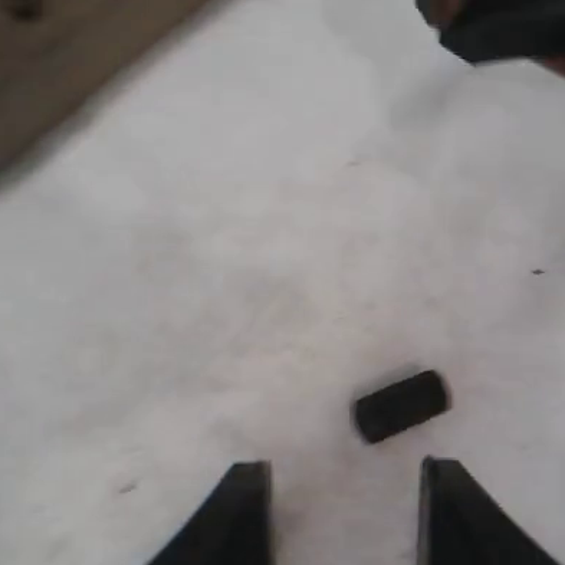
the short black sleeve at (400,406) major axis length (cm): 3.9
measured depth of the short black sleeve at (400,406) (cm): 27.0
width of the short black sleeve at (400,406) (cm): 1.8
